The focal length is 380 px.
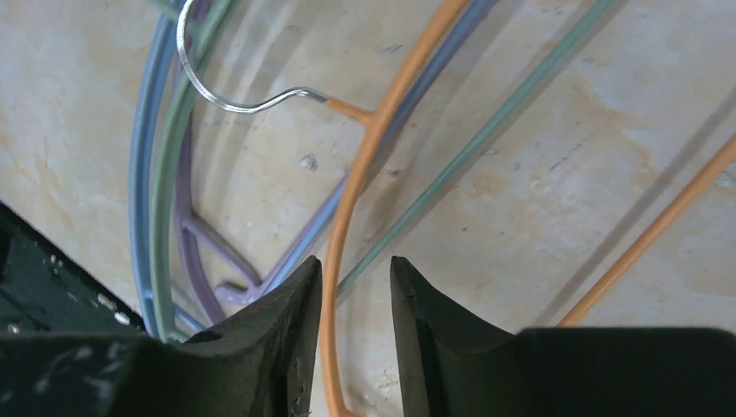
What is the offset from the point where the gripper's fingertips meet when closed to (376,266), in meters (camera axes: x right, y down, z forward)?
(0.008, 0.008, 0.043)

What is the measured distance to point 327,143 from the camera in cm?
18.0

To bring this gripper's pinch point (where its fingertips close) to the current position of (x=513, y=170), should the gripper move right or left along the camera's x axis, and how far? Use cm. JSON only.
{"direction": "right", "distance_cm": 6.6}

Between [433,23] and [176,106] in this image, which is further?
[176,106]

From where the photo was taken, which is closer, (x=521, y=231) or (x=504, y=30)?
(x=504, y=30)

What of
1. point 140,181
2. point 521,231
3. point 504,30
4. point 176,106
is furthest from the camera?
point 140,181

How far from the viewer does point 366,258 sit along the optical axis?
0.19 m

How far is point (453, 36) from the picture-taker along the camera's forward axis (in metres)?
0.15

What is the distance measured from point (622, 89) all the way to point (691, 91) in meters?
0.02

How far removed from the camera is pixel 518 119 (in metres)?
0.15

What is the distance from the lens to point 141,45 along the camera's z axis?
193 mm

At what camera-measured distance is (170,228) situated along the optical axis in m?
0.21

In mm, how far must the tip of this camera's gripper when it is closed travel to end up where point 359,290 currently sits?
54

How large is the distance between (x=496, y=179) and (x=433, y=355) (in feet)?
0.36

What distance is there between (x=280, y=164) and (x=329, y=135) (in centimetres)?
3.1

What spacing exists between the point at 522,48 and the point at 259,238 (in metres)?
0.16

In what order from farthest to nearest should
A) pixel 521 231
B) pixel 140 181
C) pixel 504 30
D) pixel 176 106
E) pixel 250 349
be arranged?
pixel 140 181, pixel 176 106, pixel 521 231, pixel 504 30, pixel 250 349

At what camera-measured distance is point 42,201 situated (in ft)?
0.81

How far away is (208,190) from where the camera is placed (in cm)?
20.7

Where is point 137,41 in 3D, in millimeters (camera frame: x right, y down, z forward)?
(-120, -88, 193)

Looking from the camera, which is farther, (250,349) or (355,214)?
(355,214)

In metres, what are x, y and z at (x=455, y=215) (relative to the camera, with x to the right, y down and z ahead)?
(0.040, 0.002, 0.173)

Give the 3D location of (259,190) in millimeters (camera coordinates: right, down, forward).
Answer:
(-57, -11, 198)

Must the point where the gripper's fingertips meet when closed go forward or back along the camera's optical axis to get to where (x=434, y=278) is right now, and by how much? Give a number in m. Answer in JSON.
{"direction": "forward", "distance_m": 0.036}

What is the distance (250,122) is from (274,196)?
0.04m

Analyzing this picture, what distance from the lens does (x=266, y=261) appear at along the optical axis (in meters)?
0.21

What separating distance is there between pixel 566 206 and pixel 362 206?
91mm
